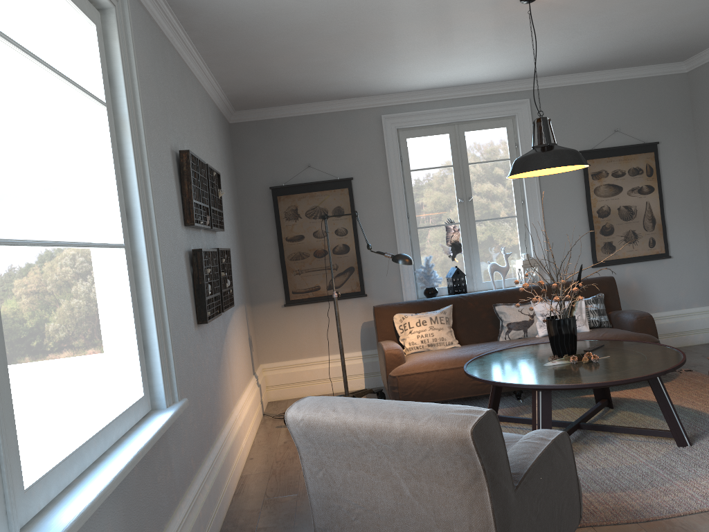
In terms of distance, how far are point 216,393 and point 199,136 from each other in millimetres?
1726

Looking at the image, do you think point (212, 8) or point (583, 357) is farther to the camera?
point (583, 357)

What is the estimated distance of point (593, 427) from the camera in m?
3.76

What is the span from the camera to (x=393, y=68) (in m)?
4.93

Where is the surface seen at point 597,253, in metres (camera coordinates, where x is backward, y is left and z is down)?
(-5.95, -2.35, -0.09)

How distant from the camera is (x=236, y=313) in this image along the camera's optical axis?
4805mm

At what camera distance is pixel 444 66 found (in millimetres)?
5053

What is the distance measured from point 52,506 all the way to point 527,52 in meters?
4.65

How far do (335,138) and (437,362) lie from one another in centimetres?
242

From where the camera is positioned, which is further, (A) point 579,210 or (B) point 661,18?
(A) point 579,210

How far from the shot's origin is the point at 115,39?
2.50m

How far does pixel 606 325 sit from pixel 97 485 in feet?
14.6

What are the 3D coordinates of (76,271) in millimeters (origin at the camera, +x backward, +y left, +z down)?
(-19271, 8725, 288)

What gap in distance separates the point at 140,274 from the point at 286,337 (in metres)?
3.39

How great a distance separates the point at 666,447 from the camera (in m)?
3.45

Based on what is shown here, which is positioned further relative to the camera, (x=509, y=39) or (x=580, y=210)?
(x=580, y=210)

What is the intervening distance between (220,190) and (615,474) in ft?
9.82

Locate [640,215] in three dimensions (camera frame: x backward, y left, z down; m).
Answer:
(-5.95, -2.77, -0.45)

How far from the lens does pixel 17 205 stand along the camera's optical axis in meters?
19.2

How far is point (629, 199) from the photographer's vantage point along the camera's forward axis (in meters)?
5.94

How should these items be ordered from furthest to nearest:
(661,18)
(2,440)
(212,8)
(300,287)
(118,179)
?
(300,287)
(661,18)
(212,8)
(118,179)
(2,440)

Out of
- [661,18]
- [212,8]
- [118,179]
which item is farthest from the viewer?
[661,18]

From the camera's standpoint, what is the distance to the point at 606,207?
234 inches
